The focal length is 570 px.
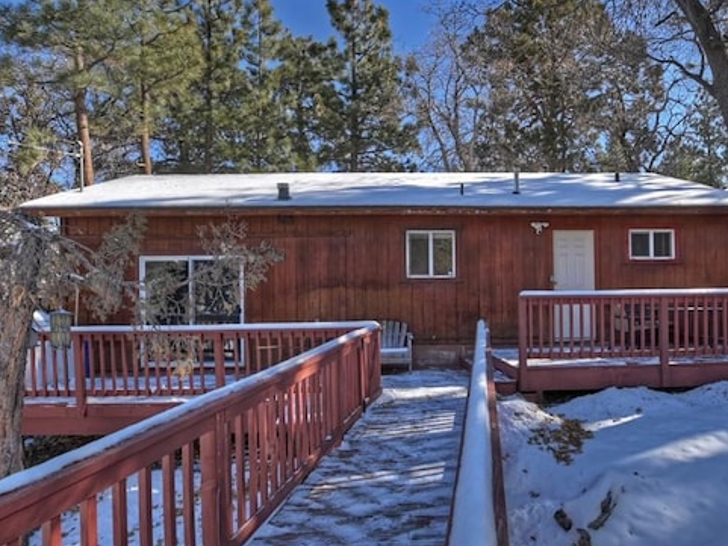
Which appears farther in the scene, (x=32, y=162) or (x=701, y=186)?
(x=32, y=162)

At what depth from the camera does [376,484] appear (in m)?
4.06

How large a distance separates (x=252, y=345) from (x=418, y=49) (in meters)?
16.0

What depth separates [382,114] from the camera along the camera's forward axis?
20.0 m

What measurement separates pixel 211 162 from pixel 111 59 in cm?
541

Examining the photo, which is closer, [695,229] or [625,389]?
[625,389]

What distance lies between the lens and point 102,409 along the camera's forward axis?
6.92m

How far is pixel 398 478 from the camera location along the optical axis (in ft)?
13.6

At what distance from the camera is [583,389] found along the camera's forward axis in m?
6.91

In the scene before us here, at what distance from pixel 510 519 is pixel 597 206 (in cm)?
642

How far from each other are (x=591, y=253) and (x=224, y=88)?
13004mm

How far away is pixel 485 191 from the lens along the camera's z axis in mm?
10367

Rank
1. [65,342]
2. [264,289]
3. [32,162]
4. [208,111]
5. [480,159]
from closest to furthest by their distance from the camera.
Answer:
[65,342] < [264,289] < [32,162] < [208,111] < [480,159]

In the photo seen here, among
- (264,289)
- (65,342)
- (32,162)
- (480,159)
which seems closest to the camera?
(65,342)

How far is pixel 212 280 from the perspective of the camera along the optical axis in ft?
21.0

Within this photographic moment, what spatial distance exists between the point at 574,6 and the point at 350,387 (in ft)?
30.3

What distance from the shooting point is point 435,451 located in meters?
4.75

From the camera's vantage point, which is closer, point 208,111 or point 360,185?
point 360,185

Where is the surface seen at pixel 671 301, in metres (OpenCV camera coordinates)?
(3.90, 0.36, 7.07)

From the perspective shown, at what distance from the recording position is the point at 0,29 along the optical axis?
1271 centimetres

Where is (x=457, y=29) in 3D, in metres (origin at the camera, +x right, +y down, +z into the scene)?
(2.11, -5.46, 12.48)

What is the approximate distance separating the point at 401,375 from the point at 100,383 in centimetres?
413

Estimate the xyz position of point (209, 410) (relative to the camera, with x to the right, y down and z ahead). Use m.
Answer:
(-0.71, 0.63, 2.64)
